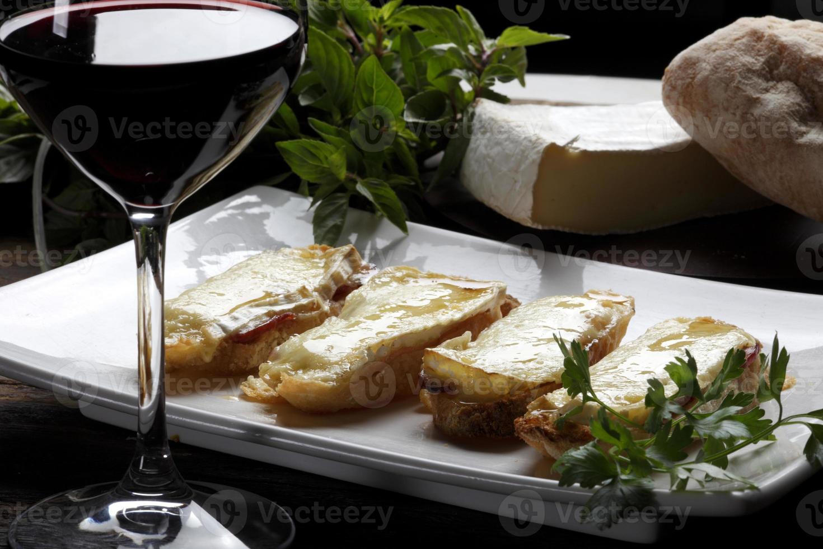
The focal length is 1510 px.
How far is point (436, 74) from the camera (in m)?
0.739
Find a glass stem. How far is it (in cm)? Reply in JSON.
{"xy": [152, 363], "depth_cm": 44.4}
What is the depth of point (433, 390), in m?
0.490
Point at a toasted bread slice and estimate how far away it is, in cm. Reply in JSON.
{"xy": [376, 341], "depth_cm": 51.1}
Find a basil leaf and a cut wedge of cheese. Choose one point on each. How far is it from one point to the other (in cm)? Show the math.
Basil leaf: at (332, 68), depth ~ 70.4 cm
Cut wedge of cheese: at (594, 168), depth ~ 72.2 cm
Difference across the image ~ 13.2 cm
Depth difference = 72.2 - 70.4 = 1.8 cm
Distance = sqrt(difference across the image**2 + depth difference**2) = sqrt(13.2**2 + 1.8**2) = 13.3 cm
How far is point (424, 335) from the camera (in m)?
0.521
